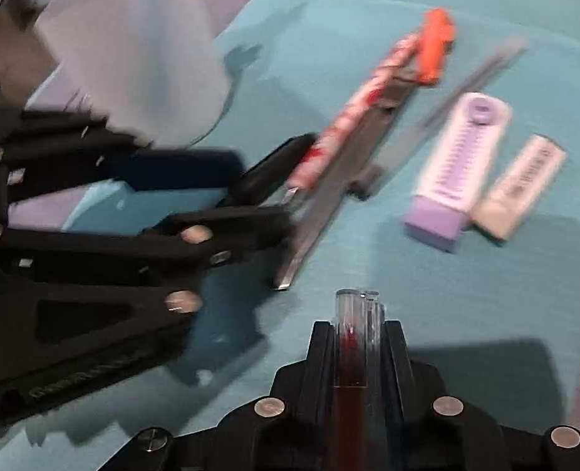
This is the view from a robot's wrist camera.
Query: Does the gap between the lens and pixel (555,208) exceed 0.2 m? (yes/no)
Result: no
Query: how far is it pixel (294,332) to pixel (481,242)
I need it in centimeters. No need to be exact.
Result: distance from pixel (294,332) to pixel (481,242) is roughly 8 cm
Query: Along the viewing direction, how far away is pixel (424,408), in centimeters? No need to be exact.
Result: The range from the camera to pixel (424,408) is 8 cm.
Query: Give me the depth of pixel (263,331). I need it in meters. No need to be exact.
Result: Pixel (263,331) sits 0.14 m from the camera.
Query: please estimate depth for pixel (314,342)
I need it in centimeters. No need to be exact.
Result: Relative to the camera, pixel (314,342) sits at a depth of 11 cm.
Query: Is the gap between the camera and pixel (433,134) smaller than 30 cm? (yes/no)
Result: yes
